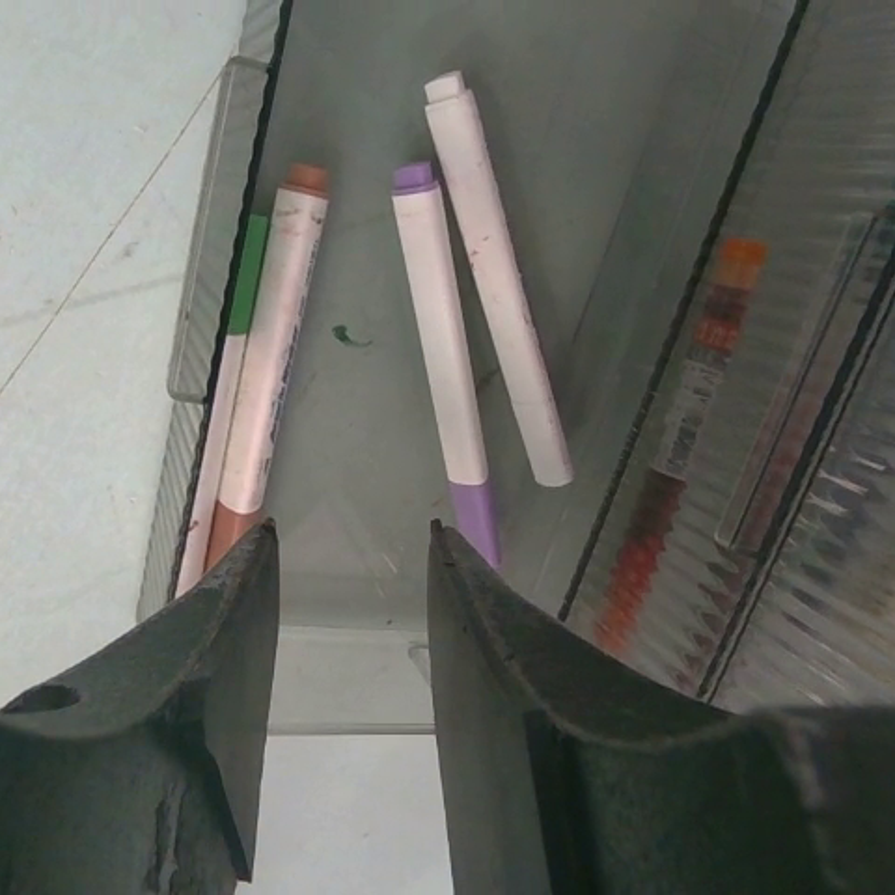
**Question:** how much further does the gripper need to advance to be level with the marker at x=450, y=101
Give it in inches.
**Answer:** 4.5 in in the pointing direction.

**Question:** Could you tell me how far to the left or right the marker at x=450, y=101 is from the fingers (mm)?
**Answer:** Approximately 24 mm to the right.

